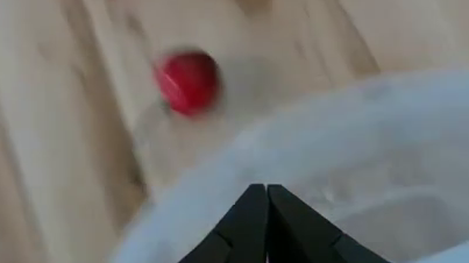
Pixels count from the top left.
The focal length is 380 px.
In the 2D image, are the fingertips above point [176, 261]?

Yes

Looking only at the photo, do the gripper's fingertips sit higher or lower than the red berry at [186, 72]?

Lower

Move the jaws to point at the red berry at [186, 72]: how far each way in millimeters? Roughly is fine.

Left 28 millimeters, up 32 millimeters

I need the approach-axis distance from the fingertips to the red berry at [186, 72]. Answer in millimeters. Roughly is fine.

About 36 millimeters

